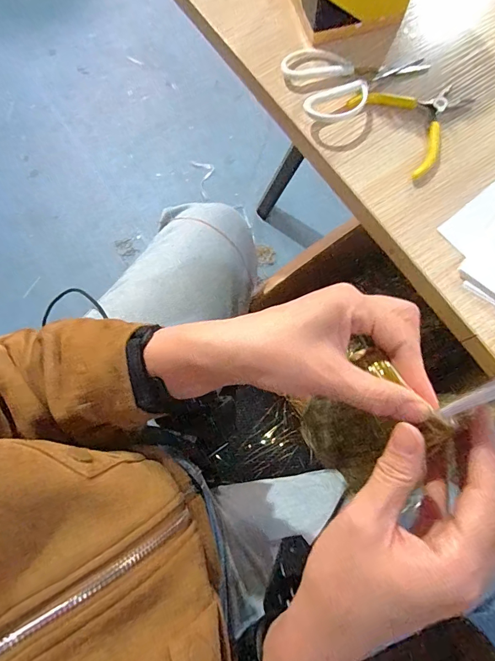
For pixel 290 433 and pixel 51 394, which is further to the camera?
pixel 290 433

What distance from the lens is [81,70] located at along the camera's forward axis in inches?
52.42

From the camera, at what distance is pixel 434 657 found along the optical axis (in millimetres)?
493

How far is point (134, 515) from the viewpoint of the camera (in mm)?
222

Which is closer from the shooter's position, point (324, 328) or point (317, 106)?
point (324, 328)

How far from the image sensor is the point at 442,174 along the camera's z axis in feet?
1.174

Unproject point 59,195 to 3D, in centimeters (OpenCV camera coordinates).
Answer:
(-60.2, -43.3, 122.7)

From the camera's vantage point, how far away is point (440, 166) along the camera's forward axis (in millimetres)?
359

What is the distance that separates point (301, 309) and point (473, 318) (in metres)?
0.176

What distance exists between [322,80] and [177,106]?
43.13 inches

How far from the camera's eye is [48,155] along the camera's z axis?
49.16 inches

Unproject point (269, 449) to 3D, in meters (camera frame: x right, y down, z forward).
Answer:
(0.032, 0.172, 0.554)

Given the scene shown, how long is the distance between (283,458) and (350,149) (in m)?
0.404

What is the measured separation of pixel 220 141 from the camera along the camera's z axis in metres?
1.262

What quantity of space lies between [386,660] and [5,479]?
0.630 m

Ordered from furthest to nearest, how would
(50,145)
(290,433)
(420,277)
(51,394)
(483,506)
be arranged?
(50,145) > (290,433) > (420,277) > (51,394) > (483,506)

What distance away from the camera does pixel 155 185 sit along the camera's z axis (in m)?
1.211

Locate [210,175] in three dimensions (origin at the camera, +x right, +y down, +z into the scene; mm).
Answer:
(-119, -494, 1224)

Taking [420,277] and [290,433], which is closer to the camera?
[420,277]

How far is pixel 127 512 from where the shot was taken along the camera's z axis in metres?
0.220

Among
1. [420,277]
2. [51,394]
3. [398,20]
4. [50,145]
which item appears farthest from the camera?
[50,145]

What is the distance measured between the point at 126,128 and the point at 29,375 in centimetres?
122.6

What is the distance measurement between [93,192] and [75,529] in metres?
1.227
